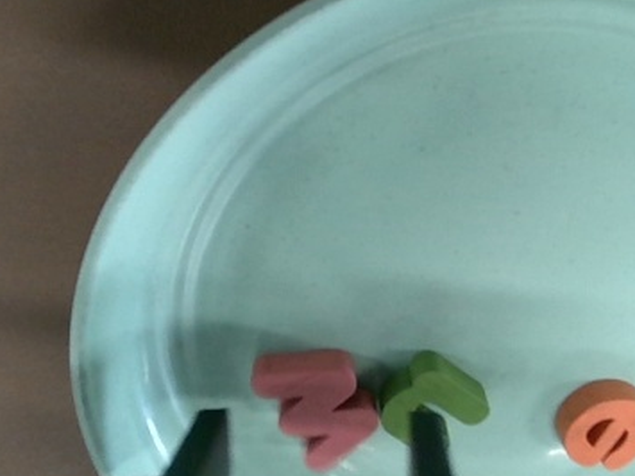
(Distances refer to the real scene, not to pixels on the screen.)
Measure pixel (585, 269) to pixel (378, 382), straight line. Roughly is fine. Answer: around 6 cm
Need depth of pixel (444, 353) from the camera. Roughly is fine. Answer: around 18 cm
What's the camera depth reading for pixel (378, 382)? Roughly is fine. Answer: around 18 cm
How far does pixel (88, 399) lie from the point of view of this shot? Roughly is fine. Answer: around 15 cm
